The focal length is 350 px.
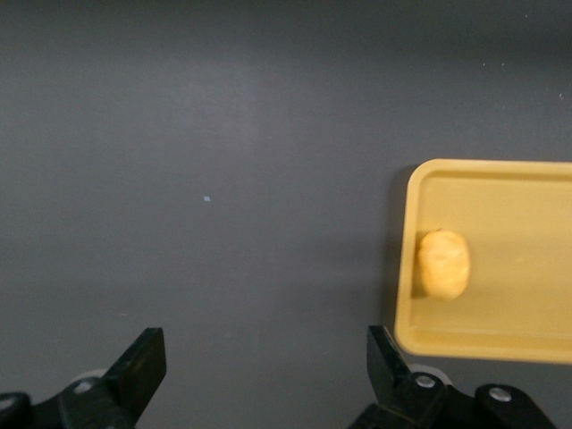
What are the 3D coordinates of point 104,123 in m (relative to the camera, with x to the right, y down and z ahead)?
(-0.254, -0.130, 0.472)

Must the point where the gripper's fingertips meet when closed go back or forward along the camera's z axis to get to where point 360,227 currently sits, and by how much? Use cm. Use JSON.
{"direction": "forward", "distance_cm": 31.3}

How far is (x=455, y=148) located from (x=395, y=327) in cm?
25.2

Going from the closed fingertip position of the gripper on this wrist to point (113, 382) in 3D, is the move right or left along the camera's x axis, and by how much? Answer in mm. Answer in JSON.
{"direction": "left", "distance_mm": 47}

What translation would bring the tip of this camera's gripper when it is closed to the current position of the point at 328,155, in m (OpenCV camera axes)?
(0.063, -0.146, 0.299)

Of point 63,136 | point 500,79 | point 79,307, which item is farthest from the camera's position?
point 79,307

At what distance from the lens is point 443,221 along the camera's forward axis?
0.467 metres

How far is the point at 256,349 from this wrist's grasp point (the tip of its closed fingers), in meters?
0.377

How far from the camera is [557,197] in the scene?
455mm

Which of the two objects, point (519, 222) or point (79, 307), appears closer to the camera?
point (519, 222)

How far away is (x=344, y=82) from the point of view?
0.448m

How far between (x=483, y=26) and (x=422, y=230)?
267mm

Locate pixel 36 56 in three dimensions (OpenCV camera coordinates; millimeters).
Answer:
(-340, -217, 462)

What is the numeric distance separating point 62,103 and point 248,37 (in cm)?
27.0

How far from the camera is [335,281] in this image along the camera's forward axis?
1.612ft

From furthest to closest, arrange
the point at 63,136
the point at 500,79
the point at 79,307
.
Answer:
the point at 79,307
the point at 63,136
the point at 500,79

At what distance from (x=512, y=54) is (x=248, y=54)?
0.335m

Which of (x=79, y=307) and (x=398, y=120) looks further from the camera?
(x=79, y=307)

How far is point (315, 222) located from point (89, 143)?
0.333 m

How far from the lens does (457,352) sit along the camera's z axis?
47.0cm

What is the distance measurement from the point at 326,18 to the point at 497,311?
46.0cm

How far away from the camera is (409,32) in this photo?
43.5 cm

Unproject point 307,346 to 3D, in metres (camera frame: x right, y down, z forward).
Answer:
(0.027, 0.189, 0.510)

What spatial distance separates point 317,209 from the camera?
0.476 meters

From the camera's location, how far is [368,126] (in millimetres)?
455

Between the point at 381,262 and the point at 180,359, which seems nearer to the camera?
the point at 381,262

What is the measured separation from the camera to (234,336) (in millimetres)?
513
